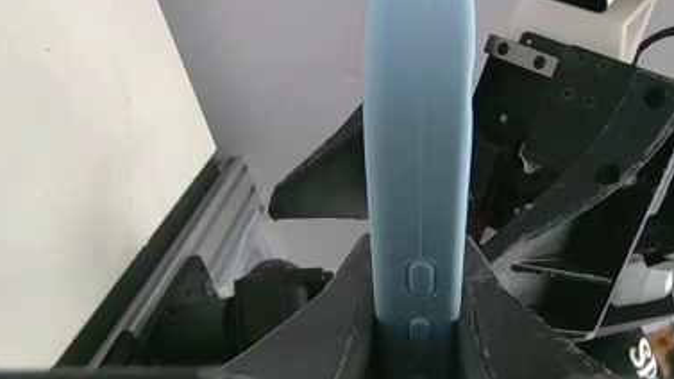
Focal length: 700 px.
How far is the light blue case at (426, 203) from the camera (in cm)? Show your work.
Actual size ≈ 1.2 cm
Edges: (368, 201), (466, 205)
Apparent size = sqrt((466 - 368)^2 + (205 - 201)^2) = 98 px
Distance from the camera = focal length * actual size / apparent size = 700 * 1.2 / 98 = 8.6 cm
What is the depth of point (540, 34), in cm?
31.3
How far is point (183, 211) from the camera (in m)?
0.69
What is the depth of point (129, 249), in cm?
57.9
